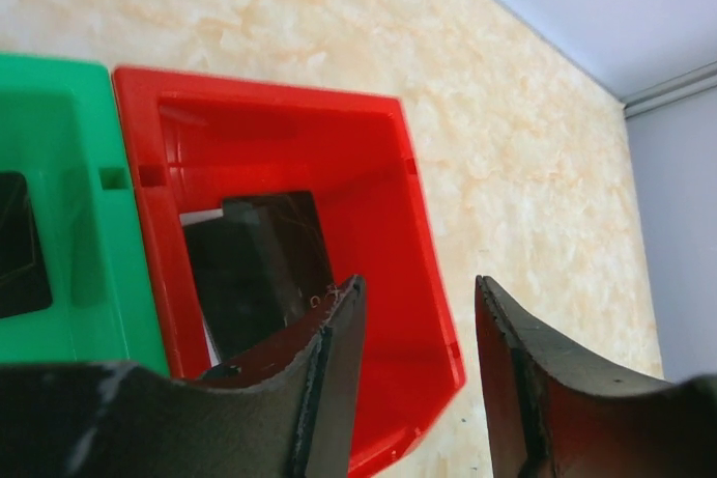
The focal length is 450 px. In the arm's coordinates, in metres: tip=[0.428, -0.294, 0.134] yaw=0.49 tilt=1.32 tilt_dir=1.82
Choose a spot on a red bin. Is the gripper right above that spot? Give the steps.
Red bin: at (227, 138)
Where the gripper would land: (267, 323)
Error right in the picture ≈ -0.046 m
Error up in the picture ≈ 0.071 m
Picture right, in the arm's axes = (cos(yaw), sin(yaw)) = (cos(0.49), sin(0.49)) = (0.882, 0.471)
Picture up, in the arm's axes = (-sin(yaw), cos(yaw)) = (-0.471, 0.882)
Move = error right × picture right + error up × picture up = -0.046 × (0.882, 0.471) + 0.071 × (-0.471, 0.882) = (-0.074, 0.041) m
New position = tip + move = (0.428, -0.294) + (-0.074, 0.041) = (0.354, -0.253) m
Length of the move = √((-0.074)² + 0.041²) = 0.085 m
Lined up (within 0.02 m)? 0.085 ≥ 0.02, so no
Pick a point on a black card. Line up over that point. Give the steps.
Black card: at (10, 283)
Where the gripper would land: (267, 323)
Error right in the picture ≈ -0.101 m
Error up in the picture ≈ 0.003 m
Picture right, in the arm's axes = (cos(yaw), sin(yaw)) = (cos(0.49), sin(0.49)) = (0.882, 0.471)
Picture up, in the arm's axes = (-sin(yaw), cos(yaw)) = (-0.471, 0.882)
Move = error right × picture right + error up × picture up = -0.101 × (0.882, 0.471) + 0.003 × (-0.471, 0.882) = (-0.090, -0.045) m
New position = tip + move = (0.428, -0.294) + (-0.090, -0.045) = (0.338, -0.339) m
Length of the move = √((-0.090)² + (-0.045)²) = 0.101 m
Lined up already (within 0.02 m)? 0.101 ≥ 0.02, so no
